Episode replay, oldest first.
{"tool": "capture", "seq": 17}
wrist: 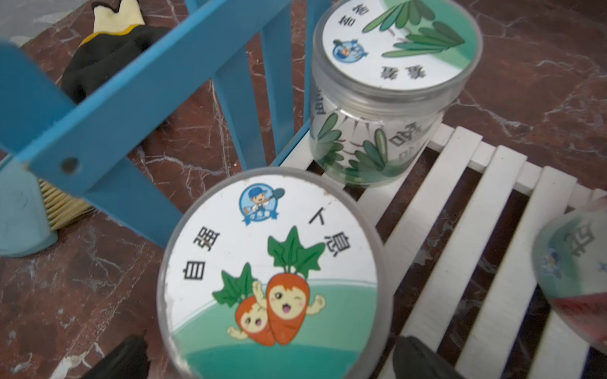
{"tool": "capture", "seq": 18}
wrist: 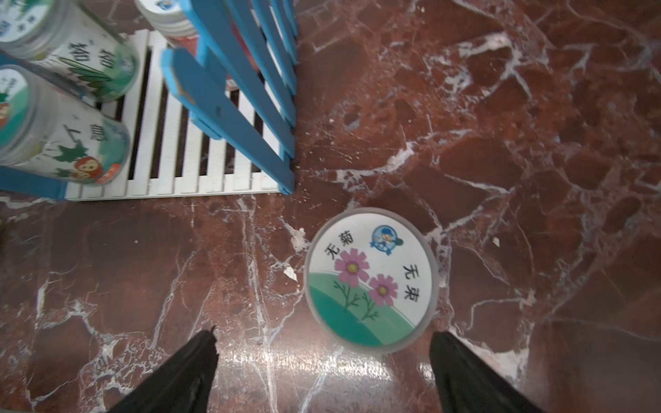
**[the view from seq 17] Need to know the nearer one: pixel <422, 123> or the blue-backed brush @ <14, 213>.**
pixel <422, 123>

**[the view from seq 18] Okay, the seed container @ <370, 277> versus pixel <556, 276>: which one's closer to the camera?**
the seed container @ <370, 277>

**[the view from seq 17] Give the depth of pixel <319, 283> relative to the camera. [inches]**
approximately 3.6 inches

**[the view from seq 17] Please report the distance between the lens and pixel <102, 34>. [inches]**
approximately 11.7 inches

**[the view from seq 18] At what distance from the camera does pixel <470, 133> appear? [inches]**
approximately 9.3 inches

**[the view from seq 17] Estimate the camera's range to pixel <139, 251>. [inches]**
approximately 7.8 inches

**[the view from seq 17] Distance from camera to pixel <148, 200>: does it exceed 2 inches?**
yes

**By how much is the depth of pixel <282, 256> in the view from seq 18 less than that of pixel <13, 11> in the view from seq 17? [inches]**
3.9 inches

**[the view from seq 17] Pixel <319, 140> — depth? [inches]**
approximately 7.5 inches

